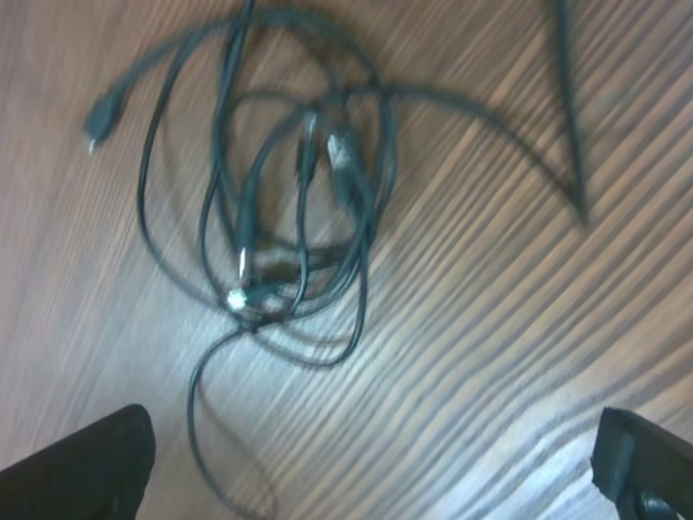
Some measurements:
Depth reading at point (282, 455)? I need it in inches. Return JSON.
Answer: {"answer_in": 11.0}
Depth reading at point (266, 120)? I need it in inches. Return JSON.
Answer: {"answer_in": 8.7}
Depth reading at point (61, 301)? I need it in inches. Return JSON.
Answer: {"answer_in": 12.0}
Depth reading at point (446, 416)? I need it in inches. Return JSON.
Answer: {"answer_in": 9.2}
